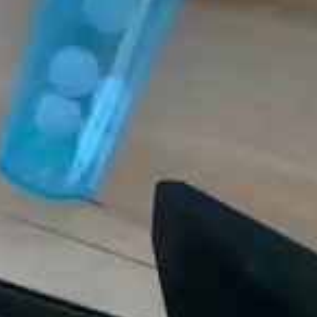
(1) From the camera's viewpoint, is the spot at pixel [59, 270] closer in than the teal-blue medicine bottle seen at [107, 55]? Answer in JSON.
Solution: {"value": false}
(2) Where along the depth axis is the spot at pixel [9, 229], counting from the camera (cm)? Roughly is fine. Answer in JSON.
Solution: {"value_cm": 17}
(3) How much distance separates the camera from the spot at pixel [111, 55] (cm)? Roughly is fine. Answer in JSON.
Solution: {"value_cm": 13}
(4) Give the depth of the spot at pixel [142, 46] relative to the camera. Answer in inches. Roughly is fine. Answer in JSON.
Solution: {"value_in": 5}
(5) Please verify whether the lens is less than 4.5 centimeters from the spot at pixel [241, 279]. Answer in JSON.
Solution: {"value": false}
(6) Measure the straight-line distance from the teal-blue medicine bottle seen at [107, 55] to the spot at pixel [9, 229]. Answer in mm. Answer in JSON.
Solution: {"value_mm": 58}
